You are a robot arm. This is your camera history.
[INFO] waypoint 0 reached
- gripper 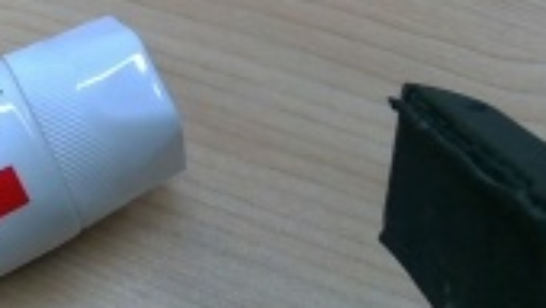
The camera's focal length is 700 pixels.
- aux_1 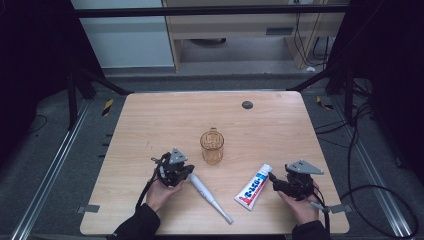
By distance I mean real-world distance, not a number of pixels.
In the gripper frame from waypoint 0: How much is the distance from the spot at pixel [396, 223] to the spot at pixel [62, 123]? 2.3 inches
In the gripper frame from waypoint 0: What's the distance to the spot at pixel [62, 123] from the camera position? 4.8 inches
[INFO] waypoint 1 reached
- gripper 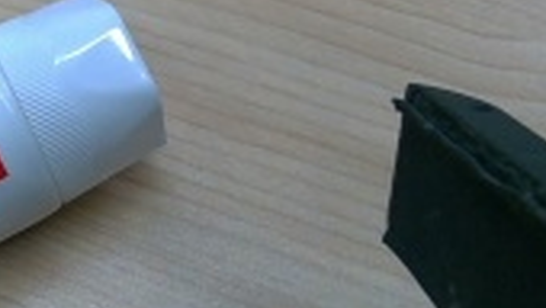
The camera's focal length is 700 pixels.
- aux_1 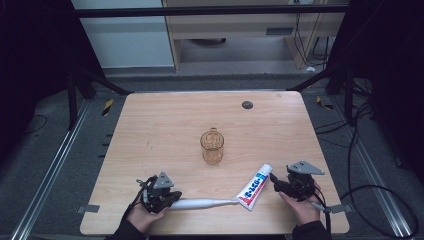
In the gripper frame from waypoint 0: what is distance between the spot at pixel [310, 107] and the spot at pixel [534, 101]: 2.2 inches
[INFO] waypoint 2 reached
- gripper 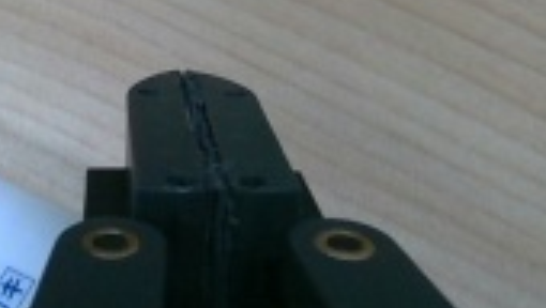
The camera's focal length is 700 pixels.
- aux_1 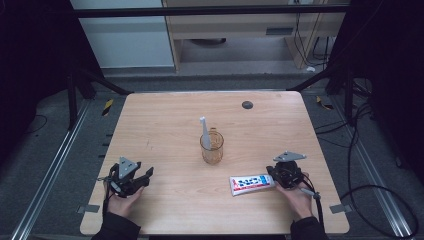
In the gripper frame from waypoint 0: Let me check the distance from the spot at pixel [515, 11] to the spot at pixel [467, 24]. 0.6 inches
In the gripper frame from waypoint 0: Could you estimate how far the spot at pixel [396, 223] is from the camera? 4.3 inches
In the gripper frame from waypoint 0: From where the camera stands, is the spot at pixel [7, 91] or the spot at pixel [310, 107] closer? the spot at pixel [7, 91]
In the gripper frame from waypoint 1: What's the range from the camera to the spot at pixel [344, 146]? 6.7 inches
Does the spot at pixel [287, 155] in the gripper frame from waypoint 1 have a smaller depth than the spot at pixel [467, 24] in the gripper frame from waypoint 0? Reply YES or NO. YES
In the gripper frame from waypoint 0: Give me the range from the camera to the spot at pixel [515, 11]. 8.0 inches
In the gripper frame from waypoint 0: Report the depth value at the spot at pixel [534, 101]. 7.4 inches
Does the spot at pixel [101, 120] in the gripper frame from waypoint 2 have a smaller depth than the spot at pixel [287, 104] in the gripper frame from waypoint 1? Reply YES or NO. YES
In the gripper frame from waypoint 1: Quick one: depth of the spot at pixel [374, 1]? 7.6 inches
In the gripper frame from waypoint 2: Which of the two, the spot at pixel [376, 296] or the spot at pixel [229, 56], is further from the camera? the spot at pixel [229, 56]
